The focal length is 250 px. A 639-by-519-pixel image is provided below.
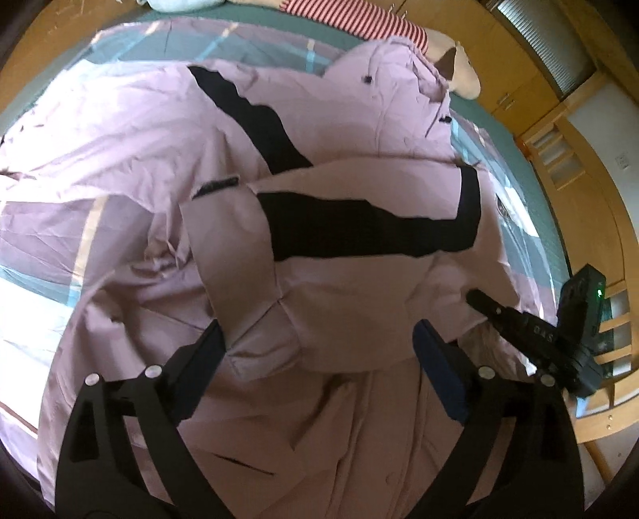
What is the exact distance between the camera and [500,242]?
0.31 meters

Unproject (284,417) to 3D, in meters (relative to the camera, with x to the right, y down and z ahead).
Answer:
(-0.023, 0.106, 0.133)

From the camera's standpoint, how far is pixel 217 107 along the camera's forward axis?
211 mm

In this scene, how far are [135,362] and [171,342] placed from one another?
0.03 m

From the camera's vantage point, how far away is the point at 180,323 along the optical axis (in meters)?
0.13

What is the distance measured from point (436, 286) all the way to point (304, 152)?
20.0cm

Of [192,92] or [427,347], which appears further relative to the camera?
[192,92]

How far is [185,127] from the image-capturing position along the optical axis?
0.614ft

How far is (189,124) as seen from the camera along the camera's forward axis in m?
0.19

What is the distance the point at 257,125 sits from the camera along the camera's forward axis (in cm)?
23.2

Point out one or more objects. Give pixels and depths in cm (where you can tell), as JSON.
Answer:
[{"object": "large pink jacket", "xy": [343, 119], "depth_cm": 30.0}, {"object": "red-striped cushion", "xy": [359, 20]}]

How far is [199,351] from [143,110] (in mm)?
264

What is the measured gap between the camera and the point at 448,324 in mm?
206

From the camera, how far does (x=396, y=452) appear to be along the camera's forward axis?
0.17 meters

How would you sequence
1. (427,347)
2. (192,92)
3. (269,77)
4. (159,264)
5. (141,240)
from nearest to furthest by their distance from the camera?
(427,347)
(159,264)
(141,240)
(192,92)
(269,77)

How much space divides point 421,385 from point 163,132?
35.0 cm

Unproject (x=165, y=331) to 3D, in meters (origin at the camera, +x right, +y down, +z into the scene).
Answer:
(-0.092, 0.046, 0.120)

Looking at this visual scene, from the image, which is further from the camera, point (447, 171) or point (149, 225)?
point (447, 171)
